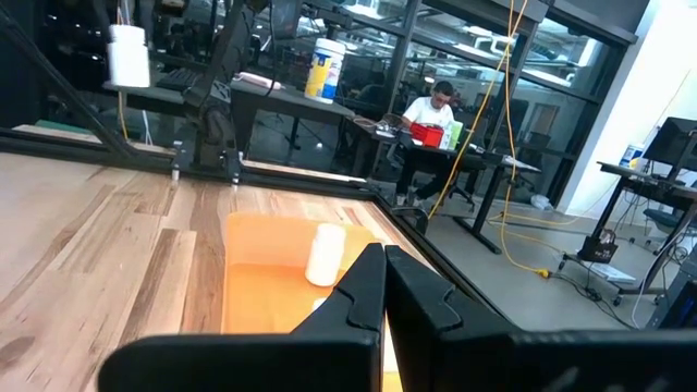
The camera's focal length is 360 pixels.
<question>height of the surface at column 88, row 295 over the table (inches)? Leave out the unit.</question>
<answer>0.0</answer>
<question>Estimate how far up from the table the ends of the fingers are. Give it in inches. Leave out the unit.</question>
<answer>8.1</answer>
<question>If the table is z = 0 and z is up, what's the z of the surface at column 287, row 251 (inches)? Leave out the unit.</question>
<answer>0.8</answer>
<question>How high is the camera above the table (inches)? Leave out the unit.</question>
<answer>10.0</answer>
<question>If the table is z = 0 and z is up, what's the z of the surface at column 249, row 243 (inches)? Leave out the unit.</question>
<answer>1.1</answer>
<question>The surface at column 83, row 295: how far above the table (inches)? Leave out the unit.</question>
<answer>0.0</answer>
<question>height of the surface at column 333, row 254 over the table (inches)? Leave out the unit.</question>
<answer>1.7</answer>
